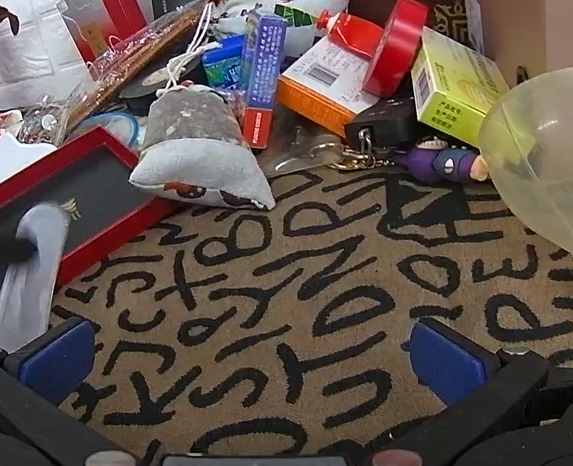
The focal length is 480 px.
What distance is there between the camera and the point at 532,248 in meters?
0.214

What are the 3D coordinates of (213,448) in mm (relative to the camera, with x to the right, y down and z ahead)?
(-27, 82, 170)

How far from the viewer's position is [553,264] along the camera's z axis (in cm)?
20.2

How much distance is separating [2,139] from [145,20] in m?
0.204

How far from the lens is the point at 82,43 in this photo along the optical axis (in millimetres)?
511

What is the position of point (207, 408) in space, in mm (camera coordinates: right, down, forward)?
(-31, 72, 187)

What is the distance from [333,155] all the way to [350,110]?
3.4 centimetres

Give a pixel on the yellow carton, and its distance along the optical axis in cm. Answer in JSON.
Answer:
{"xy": [457, 89], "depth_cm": 24.6}

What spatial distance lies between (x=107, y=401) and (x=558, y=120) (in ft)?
0.743

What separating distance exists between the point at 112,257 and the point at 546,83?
0.250 meters

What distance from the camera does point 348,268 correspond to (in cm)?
23.5

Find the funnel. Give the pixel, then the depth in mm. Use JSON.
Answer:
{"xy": [568, 147], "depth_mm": 176}

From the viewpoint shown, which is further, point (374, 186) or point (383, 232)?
point (374, 186)

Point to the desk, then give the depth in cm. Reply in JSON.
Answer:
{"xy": [307, 278], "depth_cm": 23.7}

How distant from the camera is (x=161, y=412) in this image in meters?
0.188

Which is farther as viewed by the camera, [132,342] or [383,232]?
[383,232]

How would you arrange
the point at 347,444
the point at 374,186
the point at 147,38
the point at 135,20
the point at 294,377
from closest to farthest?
the point at 347,444
the point at 294,377
the point at 374,186
the point at 147,38
the point at 135,20

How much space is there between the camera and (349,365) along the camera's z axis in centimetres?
19.0

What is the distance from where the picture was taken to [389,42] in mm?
292

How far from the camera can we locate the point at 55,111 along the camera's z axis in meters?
0.408
